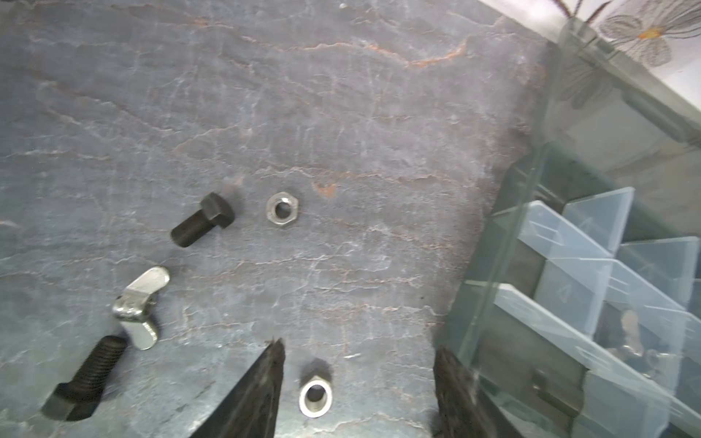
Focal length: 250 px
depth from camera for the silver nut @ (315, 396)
About 0.181 meters
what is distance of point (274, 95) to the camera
About 0.221 meters
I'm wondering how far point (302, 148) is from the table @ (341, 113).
About 0.049 meters
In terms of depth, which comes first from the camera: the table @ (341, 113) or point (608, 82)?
The table @ (341, 113)
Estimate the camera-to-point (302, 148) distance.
About 0.217 meters
